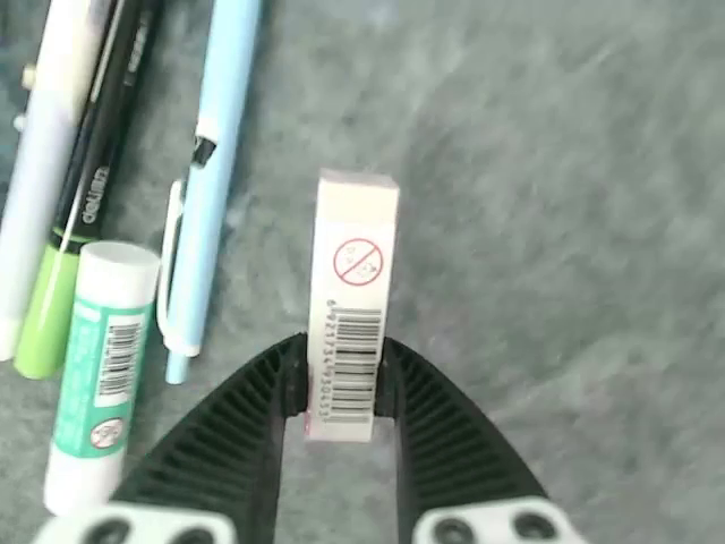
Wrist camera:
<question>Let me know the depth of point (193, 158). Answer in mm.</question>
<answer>135 mm</answer>
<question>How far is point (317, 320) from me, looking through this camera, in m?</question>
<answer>0.117 m</answer>
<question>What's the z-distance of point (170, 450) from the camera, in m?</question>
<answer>0.089 m</answer>
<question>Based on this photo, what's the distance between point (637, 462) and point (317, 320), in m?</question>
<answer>0.132 m</answer>
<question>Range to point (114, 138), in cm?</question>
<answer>13.2 cm</answer>
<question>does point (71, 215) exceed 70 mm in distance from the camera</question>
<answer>Yes</answer>
